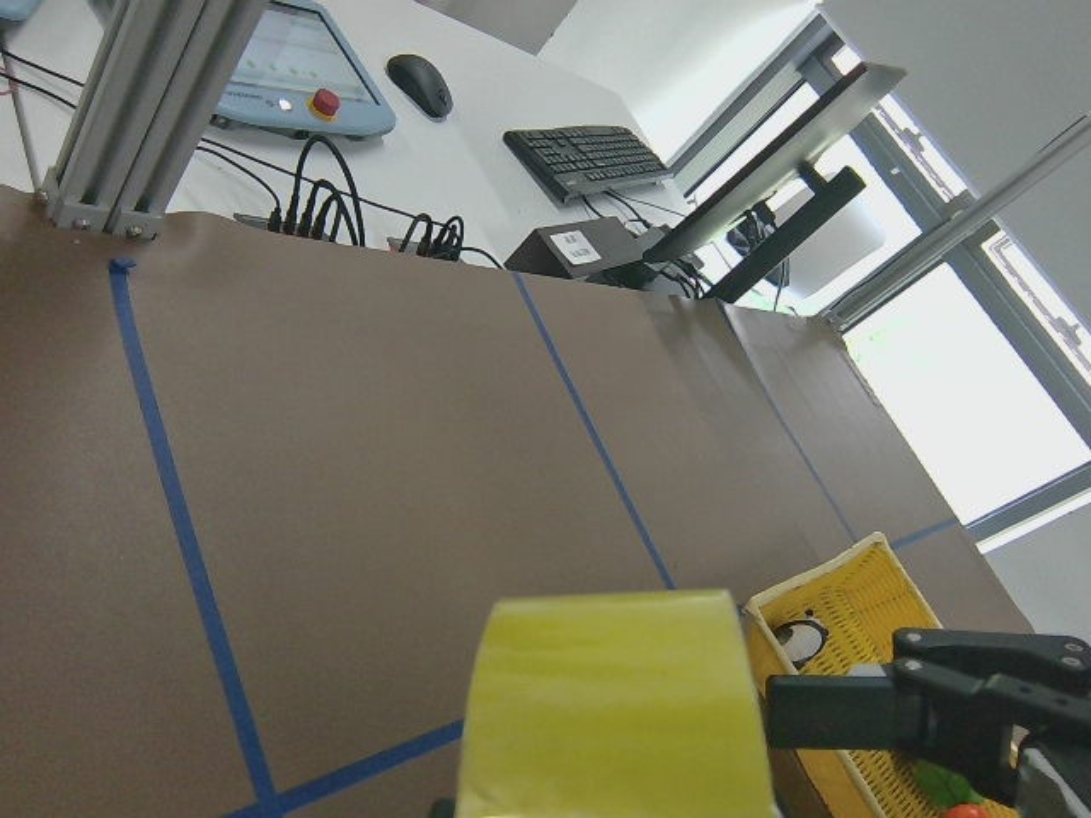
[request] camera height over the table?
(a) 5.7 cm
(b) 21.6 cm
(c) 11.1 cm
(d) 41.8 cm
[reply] (d)
